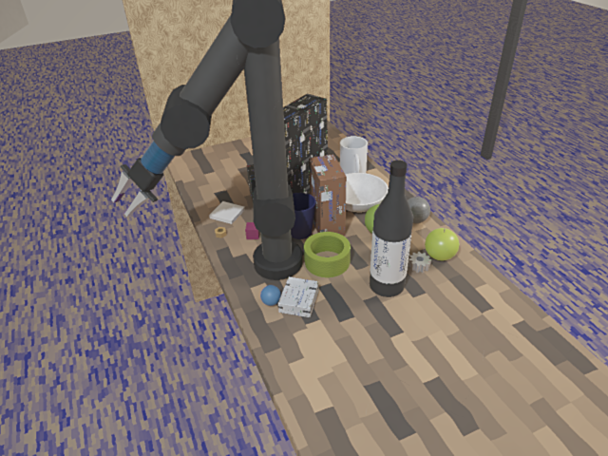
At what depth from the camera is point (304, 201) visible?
1205 millimetres

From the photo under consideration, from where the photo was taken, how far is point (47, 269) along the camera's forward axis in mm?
2131

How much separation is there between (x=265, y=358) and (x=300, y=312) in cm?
12.3

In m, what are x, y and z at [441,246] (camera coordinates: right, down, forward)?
(0.302, 0.041, 1.082)

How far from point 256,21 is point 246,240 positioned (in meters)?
0.569

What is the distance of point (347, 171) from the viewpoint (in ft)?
4.562

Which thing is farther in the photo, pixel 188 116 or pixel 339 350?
pixel 339 350

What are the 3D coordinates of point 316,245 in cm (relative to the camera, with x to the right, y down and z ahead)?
(3.0, 4.1, 114.3)

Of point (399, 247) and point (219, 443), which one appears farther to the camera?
point (219, 443)

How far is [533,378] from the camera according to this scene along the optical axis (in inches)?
34.38

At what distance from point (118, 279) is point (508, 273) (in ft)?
5.302

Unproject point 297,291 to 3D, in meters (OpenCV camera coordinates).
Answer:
(-0.013, 0.131, 1.025)

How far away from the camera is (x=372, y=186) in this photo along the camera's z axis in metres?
1.332

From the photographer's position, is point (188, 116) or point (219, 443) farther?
point (219, 443)

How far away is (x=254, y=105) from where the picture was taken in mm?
867

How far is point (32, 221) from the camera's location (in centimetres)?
240.9

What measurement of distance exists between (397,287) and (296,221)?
0.937 ft

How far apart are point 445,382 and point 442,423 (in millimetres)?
81

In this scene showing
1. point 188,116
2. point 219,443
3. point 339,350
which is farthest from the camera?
point 219,443

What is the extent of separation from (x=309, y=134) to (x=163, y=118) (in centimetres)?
41.9

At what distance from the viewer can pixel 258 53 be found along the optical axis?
0.806 meters

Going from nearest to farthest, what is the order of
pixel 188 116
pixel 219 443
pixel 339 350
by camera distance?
pixel 188 116
pixel 339 350
pixel 219 443

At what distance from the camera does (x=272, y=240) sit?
104.9 cm
